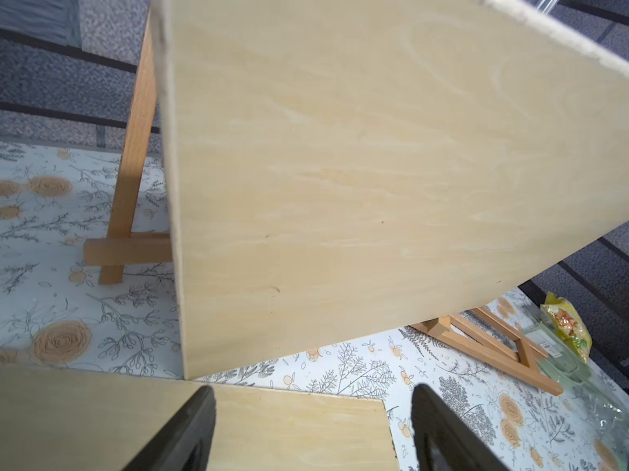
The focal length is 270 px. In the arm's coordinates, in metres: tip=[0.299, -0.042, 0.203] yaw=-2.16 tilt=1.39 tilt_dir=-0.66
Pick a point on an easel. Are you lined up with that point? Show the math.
Easel: at (124, 248)
Going straight down, the gripper lands: below the image
Offset right in the image ~ -0.142 m
Offset up in the image ~ 0.157 m
Image right, in the arm's axes = (cos(yaw), sin(yaw)) = (cos(-2.16), sin(-2.16)) = (-0.556, -0.831)
Image up, in the arm's axes = (-sin(yaw), cos(yaw)) = (0.831, -0.556)
Move = offset right * image right + offset up * image up = -0.142 * (-0.556, -0.831) + 0.157 * (0.831, -0.556) = (0.209, 0.031) m
Goal = tip + move = (0.299, -0.042) + (0.209, 0.031) = (0.508, -0.011) m
Length of the move = sqrt(0.209**2 + 0.031**2) = 0.211 m
Lined up (within 0.02 m)? 0.211 >= 0.02, so no
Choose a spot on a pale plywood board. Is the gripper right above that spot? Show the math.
Pale plywood board: at (402, 150)
Going straight down, the gripper lands: below the image
Offset right in the image ~ 0.012 m
Offset up in the image ~ 0.060 m
Image right, in the arm's axes = (cos(yaw), sin(yaw)) = (cos(-2.16), sin(-2.16)) = (-0.556, -0.831)
Image up, in the arm's axes = (-sin(yaw), cos(yaw)) = (0.831, -0.556)
Move = offset right * image right + offset up * image up = 0.012 * (-0.556, -0.831) + 0.060 * (0.831, -0.556) = (0.043, -0.043) m
Goal = tip + move = (0.299, -0.042) + (0.043, -0.043) = (0.342, -0.085) m
Length of the move = sqrt(0.043**2 + (-0.043)**2) = 0.061 m
Lined up (within 0.02 m)? 0.061 >= 0.02, so no
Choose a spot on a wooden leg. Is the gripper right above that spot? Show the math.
Wooden leg: at (143, 100)
Going straight down, the gripper lands: below the image
Offset right in the image ~ -0.156 m
Offset up in the image ~ 0.221 m
Image right, in the arm's axes = (cos(yaw), sin(yaw)) = (cos(-2.16), sin(-2.16)) = (-0.556, -0.831)
Image up, in the arm's axes = (-sin(yaw), cos(yaw)) = (0.831, -0.556)
Move = offset right * image right + offset up * image up = -0.156 * (-0.556, -0.831) + 0.221 * (0.831, -0.556) = (0.270, 0.007) m
Goal = tip + move = (0.299, -0.042) + (0.270, 0.007) = (0.569, -0.035) m
Length of the move = sqrt(0.270**2 + 0.007**2) = 0.270 m
Lined up (within 0.02 m)? 0.270 >= 0.02, so no
